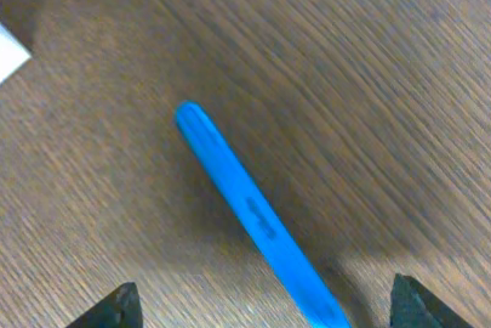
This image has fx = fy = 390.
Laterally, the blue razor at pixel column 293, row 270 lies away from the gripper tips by 1.3 centimetres right.
